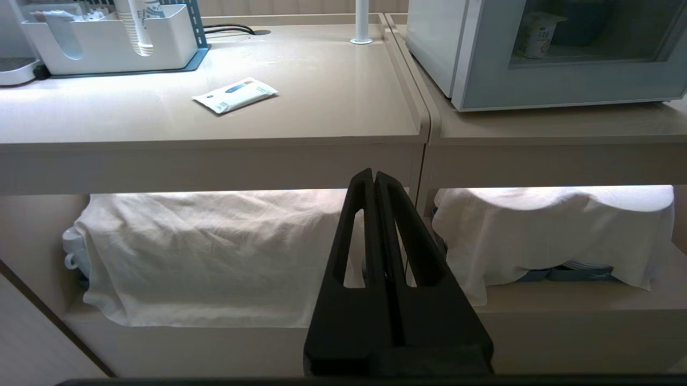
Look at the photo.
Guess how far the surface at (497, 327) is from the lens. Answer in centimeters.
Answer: From the viewpoint of this photo, the surface at (497, 327) is 89.0 centimeters away.
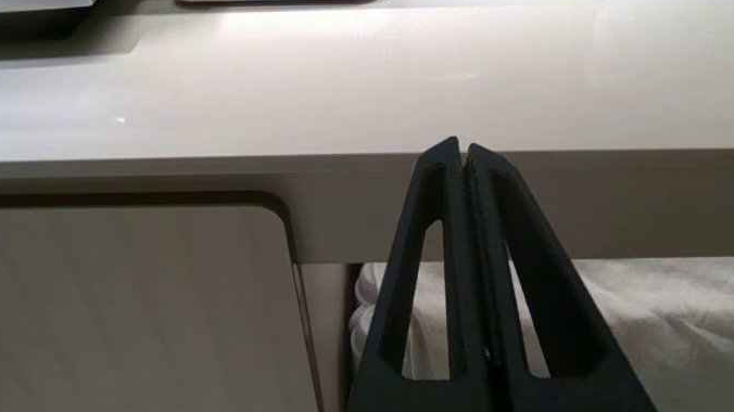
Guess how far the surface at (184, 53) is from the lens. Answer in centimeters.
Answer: From the viewpoint of this photo, the surface at (184, 53) is 56.0 centimeters away.
